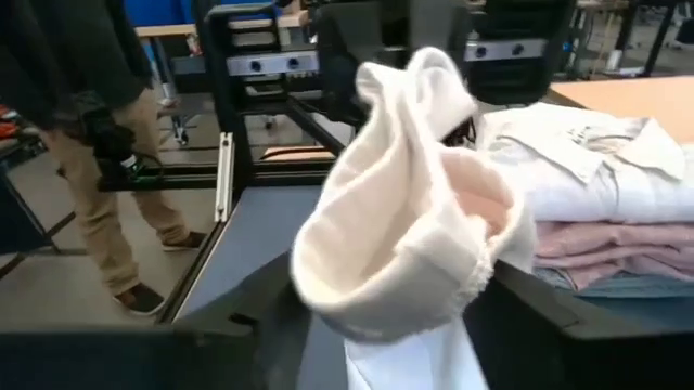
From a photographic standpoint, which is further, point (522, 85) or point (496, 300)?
point (522, 85)

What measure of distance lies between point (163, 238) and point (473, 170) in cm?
185.8

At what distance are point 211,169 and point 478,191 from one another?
64.4cm

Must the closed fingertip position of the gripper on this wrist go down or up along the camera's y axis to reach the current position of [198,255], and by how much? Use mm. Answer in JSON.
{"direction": "down", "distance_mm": 63}

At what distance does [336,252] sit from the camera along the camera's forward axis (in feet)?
0.291

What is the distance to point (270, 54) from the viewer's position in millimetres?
212

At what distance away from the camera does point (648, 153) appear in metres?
0.361

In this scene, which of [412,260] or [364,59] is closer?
[412,260]

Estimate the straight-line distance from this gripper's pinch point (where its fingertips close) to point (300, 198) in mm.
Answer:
517

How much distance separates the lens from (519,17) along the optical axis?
0.650 feet

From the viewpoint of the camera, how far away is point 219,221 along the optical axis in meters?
0.564

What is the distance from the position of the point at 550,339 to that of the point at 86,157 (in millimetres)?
1431

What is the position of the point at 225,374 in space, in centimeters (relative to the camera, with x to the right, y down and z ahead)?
(-2.2, 3.2, 6.2)

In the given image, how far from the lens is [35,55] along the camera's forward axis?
0.941 metres

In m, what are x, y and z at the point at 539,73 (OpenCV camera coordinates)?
(0.118, -0.076, 0.214)

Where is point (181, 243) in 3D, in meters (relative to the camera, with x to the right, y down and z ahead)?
(-0.820, 0.229, 1.722)

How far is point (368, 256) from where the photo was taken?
0.091 m

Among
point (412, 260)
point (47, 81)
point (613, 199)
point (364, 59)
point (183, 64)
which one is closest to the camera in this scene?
point (412, 260)

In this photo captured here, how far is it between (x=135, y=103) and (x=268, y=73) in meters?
1.176

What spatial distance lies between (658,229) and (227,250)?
50.8cm

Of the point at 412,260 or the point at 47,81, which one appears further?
the point at 47,81

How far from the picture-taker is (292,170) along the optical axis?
0.674 m

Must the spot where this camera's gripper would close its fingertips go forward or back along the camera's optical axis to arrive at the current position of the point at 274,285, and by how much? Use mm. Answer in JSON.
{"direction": "back", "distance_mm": 24}

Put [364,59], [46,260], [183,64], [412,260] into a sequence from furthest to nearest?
[183,64], [46,260], [364,59], [412,260]

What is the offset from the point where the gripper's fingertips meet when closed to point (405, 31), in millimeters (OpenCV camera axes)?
(21, -111, 86)

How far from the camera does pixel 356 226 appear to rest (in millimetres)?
90

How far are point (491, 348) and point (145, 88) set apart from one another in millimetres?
1378
